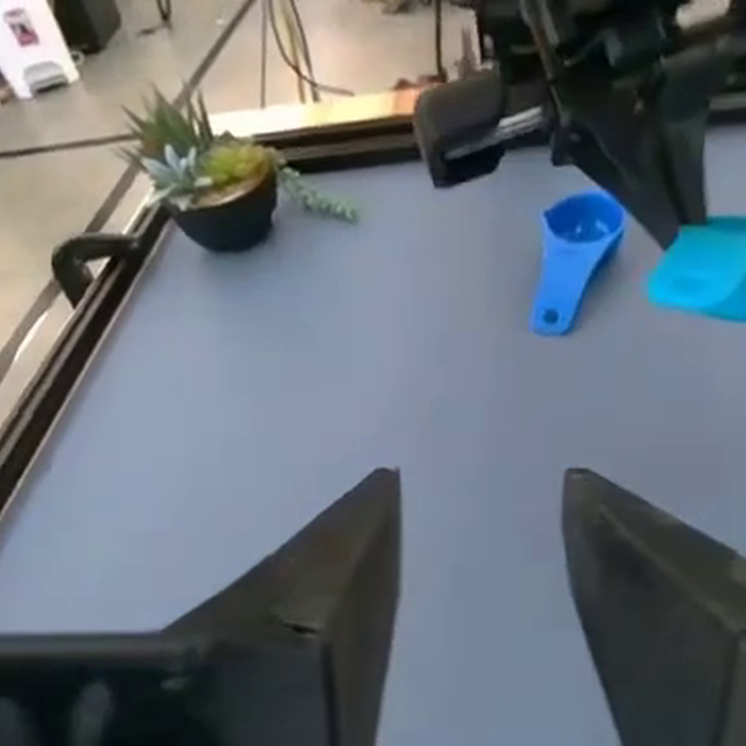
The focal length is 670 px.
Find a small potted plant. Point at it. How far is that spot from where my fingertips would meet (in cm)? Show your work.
Where the fingertips would meet: at (484, 496), depth ~ 11.0 cm
Small potted plant: at (220, 175), depth ~ 55.3 cm
Forward = object depth - fingertip depth = 55.3 - 11.0 = 44.3 cm
Right of the fingertips ~ -17.7 cm
Down from the fingertips ~ -18.8 cm
Total distance = sqrt(forward**2 + right**2 + down**2) = sqrt(44.3**2 + (-17.7)**2 + (-18.8)**2) = 51.3 cm
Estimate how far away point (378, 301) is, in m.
0.518
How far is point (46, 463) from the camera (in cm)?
45.5
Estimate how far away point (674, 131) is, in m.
0.279
